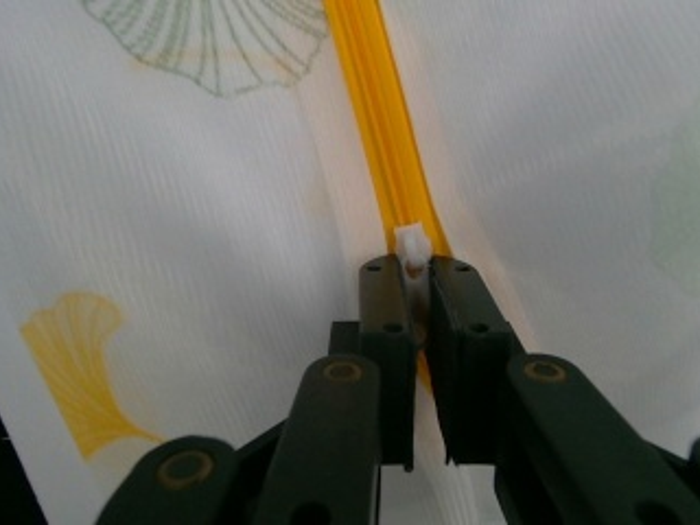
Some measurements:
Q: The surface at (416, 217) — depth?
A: 0.098 meters
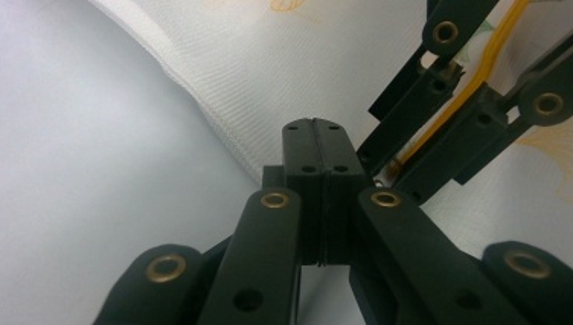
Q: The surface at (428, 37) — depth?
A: 0.072 meters
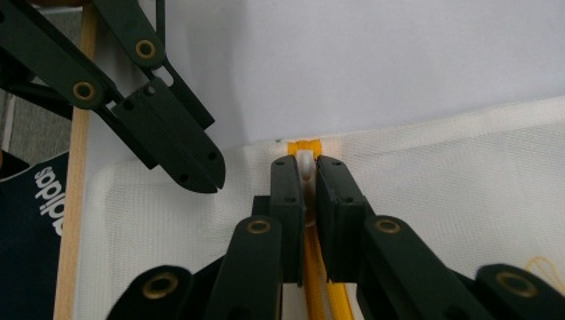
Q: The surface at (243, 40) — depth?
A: 0.133 meters
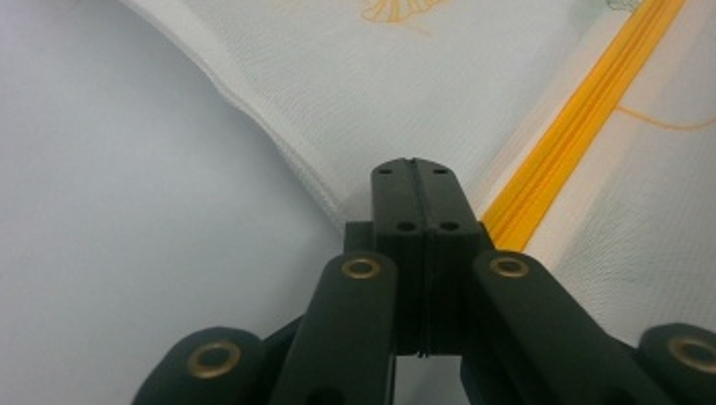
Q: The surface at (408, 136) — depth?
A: 0.117 meters
